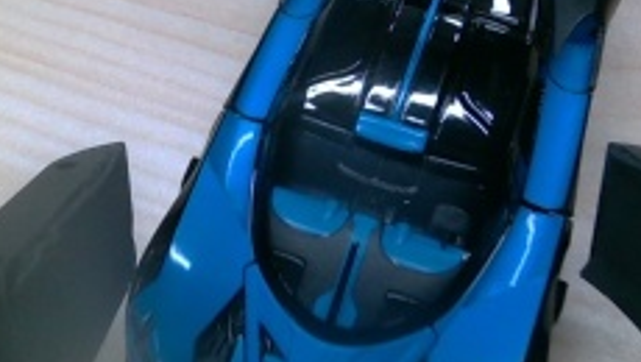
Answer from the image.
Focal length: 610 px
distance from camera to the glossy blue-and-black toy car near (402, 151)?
8.2 centimetres

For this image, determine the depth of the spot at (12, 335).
6.2 centimetres

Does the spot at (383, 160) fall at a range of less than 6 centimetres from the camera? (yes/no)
no

